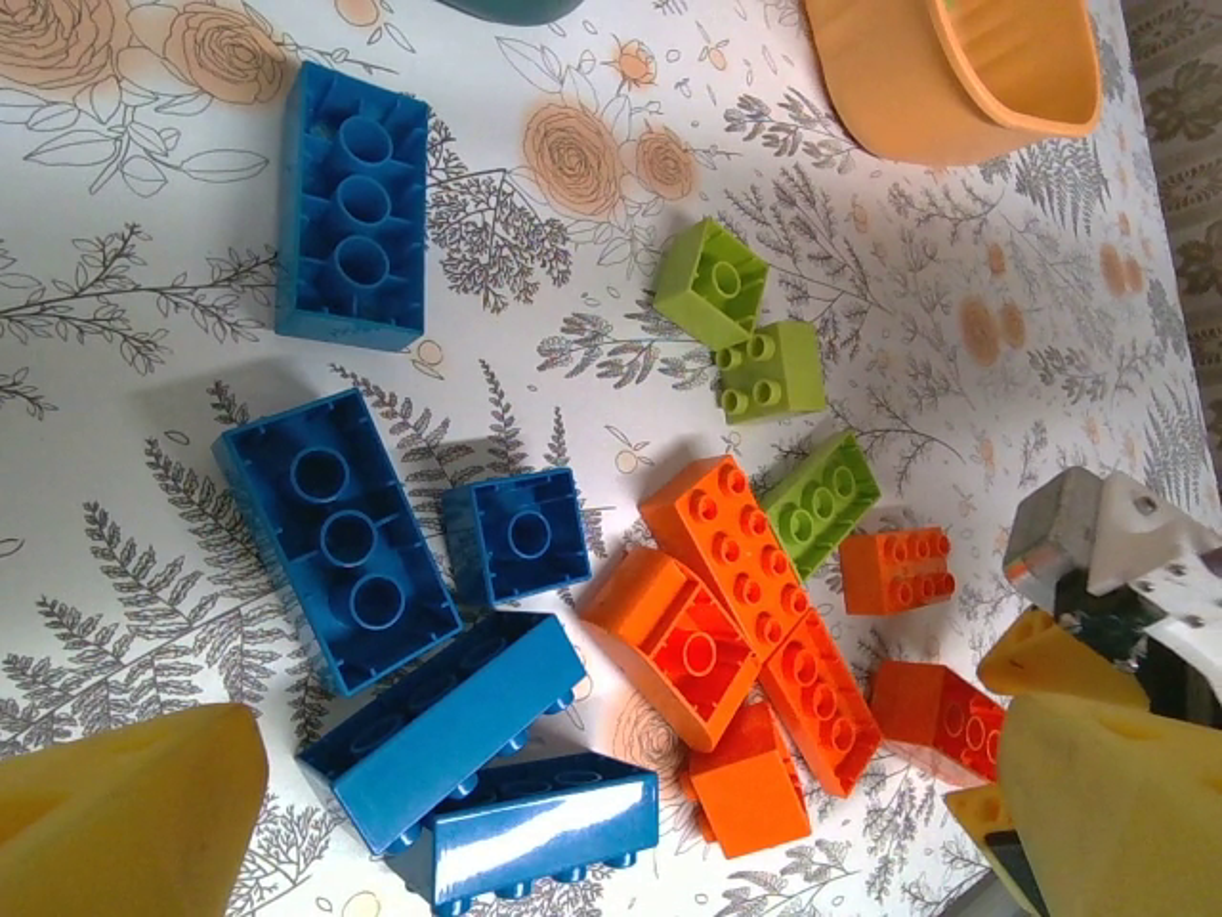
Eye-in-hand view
* **width of the light green lego seen at (711, 277) (millimetres):** 39
* **camera-to-blue brick seen at (413, 749) distance (millimetres):** 162
* **the blue lego seen at (308, 469) z distance from camera (millimetres):** 173
